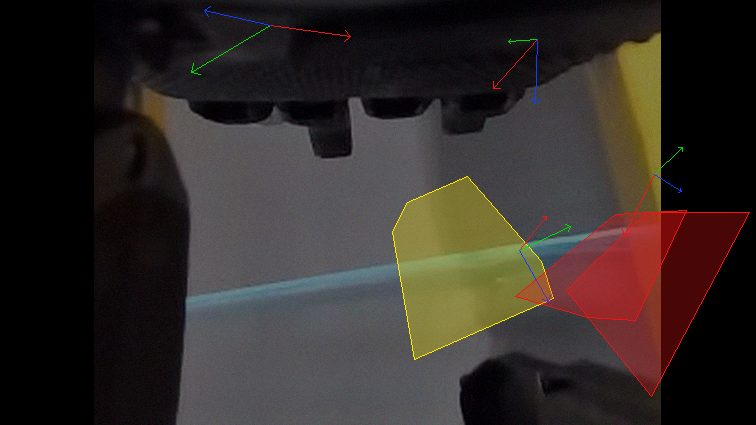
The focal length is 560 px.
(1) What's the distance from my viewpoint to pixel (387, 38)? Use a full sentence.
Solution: From where the picture was taken, pixel (387, 38) is about 63 millimetres away.
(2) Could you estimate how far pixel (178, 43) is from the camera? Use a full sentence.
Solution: From where the picture was taken, pixel (178, 43) is about 60 millimetres away.
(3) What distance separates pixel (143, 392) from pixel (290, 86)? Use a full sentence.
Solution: distance from pixel (143, 392) to pixel (290, 86) is roughly 42 millimetres
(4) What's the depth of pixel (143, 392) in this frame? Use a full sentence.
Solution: Pixel (143, 392) sits 57 millimetres from the camera.
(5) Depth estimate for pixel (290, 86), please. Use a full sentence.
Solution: Pixel (290, 86) sits 74 millimetres from the camera.
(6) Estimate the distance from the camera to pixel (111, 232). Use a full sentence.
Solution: Pixel (111, 232) is at a depth of 52 millimetres.
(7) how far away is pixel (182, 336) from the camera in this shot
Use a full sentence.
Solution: From the look of it, pixel (182, 336) is 65 millimetres from the camera.
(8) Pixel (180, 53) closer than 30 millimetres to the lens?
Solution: no
